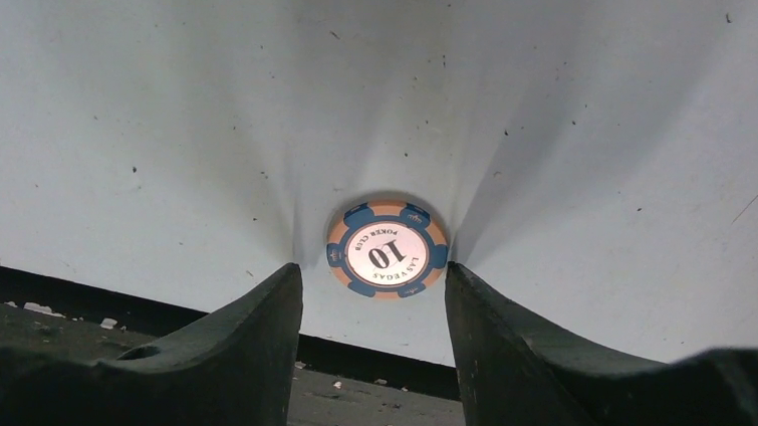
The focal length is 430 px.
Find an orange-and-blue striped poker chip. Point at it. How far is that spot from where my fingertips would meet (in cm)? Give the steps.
Where the fingertips would meet: at (373, 273), depth ≈ 14.9 cm
Orange-and-blue striped poker chip: at (388, 244), depth ≈ 14.2 cm
Forward = object depth − fingertip depth = 14.2 − 14.9 = -0.7 cm
Right of the fingertips ≈ 0.5 cm
Down from the fingertips ≈ -1.0 cm
Straight-line distance = √(forward² + right² + down²) = √((-0.7)² + 0.5² + (-1.0)²) = 1.3 cm
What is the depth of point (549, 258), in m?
0.146
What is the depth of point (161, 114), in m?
0.123
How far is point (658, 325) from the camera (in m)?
0.161
